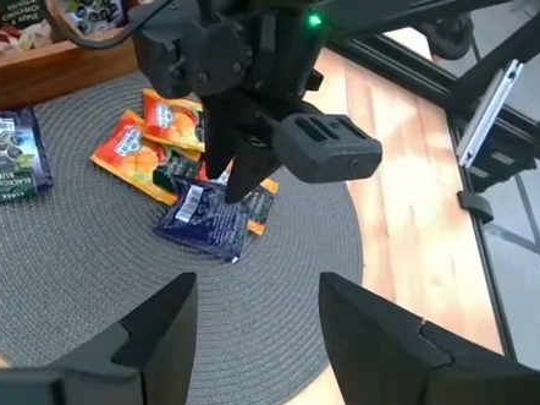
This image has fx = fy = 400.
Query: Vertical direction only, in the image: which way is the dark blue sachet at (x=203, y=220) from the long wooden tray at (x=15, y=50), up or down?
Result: down
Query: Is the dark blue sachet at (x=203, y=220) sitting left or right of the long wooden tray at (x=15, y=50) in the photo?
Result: right
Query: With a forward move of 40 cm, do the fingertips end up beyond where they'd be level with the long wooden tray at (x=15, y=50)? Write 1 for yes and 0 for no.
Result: 1
